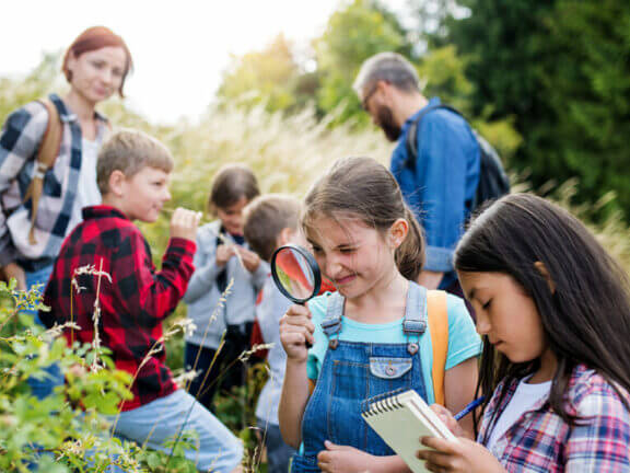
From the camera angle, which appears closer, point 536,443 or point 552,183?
point 536,443

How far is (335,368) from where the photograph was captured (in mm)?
1976

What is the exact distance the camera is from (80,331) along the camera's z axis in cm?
230

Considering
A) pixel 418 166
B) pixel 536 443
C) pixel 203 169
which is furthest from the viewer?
pixel 203 169

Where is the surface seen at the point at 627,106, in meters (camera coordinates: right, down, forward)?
(6.98, -2.90, 12.87)

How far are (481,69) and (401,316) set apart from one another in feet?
61.1

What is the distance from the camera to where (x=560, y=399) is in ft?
4.73

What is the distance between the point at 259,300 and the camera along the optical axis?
3.11 meters

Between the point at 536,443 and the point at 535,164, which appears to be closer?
the point at 536,443

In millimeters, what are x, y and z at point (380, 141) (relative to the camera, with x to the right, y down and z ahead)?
(965, -1408, 8443)

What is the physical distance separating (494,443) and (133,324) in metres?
1.43

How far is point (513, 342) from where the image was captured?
1.59 metres

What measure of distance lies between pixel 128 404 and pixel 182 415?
0.72ft

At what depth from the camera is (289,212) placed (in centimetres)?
310

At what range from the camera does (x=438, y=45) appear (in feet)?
65.8

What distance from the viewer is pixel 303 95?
2165 cm

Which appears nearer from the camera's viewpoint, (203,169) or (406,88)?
(406,88)

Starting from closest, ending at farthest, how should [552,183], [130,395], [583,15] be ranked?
[130,395] < [583,15] < [552,183]

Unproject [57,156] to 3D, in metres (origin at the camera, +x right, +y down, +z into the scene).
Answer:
(-1.42, -0.44, 3.06)

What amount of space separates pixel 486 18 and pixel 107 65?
18.3m

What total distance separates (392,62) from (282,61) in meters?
16.9

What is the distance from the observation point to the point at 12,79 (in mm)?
8392

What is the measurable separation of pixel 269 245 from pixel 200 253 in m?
0.68
